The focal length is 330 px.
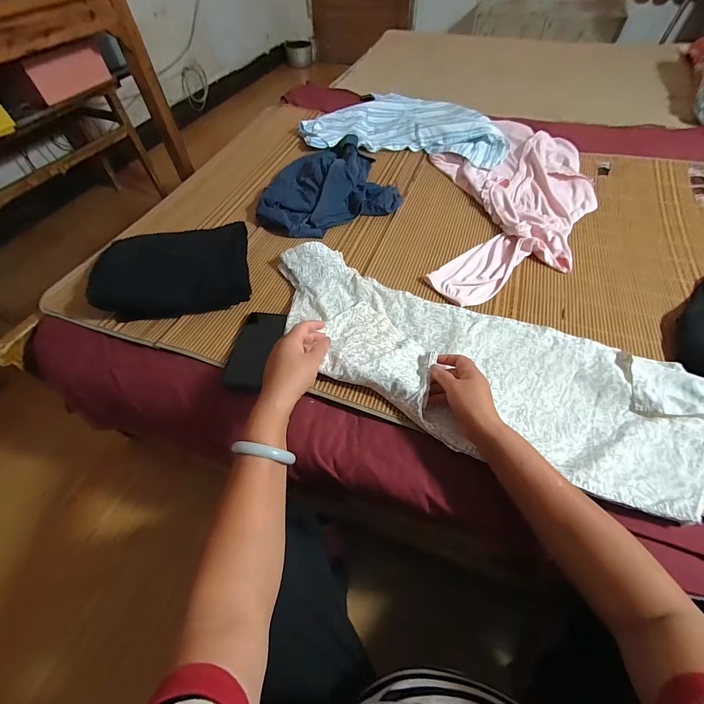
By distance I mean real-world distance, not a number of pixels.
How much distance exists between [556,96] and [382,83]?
2.364ft

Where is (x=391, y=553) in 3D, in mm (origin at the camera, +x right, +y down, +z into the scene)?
(86, 444, 723)

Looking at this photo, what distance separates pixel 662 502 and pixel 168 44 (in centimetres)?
265.6

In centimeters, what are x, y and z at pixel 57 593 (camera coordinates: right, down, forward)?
(-66.5, 54.5, 73.9)

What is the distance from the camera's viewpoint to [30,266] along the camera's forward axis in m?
1.382

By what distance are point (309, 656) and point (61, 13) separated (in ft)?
5.064

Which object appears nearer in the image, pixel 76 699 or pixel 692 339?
pixel 692 339

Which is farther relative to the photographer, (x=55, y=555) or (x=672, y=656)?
(x=55, y=555)

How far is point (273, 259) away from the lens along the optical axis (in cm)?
70.3

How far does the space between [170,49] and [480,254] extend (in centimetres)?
217.4

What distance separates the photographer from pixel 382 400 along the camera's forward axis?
0.511 meters

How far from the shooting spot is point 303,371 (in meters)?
0.414

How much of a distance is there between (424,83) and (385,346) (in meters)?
1.498

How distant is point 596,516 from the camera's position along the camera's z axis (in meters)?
0.336

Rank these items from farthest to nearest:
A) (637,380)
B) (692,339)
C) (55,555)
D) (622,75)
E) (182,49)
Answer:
(182,49) → (622,75) → (55,555) → (692,339) → (637,380)

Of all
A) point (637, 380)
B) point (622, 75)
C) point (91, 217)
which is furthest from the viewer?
point (91, 217)

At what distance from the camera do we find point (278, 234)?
750 mm

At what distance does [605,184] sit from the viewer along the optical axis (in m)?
0.904

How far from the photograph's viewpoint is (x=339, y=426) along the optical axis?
502 mm

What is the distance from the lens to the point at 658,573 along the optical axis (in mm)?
303

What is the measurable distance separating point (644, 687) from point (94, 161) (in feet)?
6.955

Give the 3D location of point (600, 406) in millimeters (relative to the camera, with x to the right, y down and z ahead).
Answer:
(380, 83, 501)

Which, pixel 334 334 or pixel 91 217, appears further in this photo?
pixel 91 217
